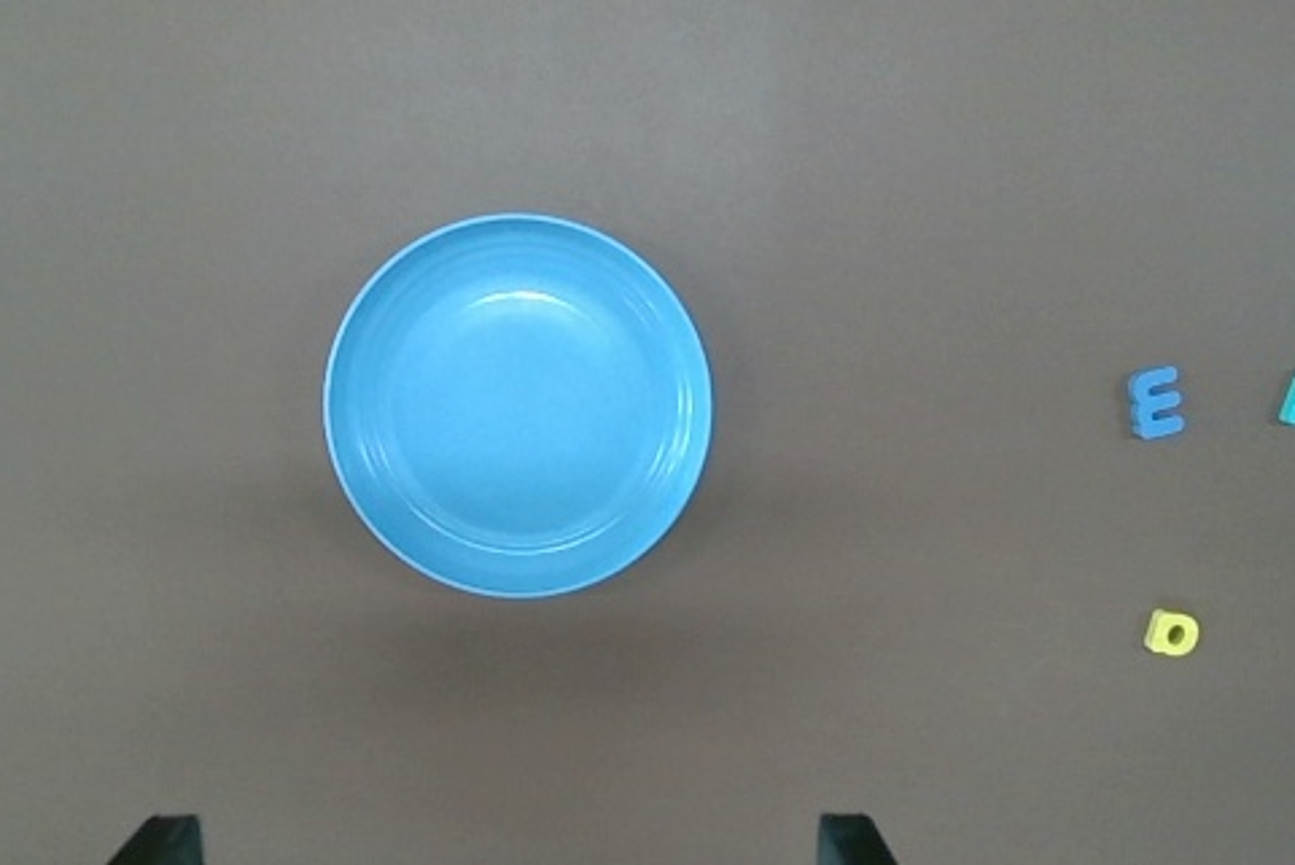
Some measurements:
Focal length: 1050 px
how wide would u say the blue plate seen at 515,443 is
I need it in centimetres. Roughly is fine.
20
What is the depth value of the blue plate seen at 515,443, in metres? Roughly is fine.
0.55
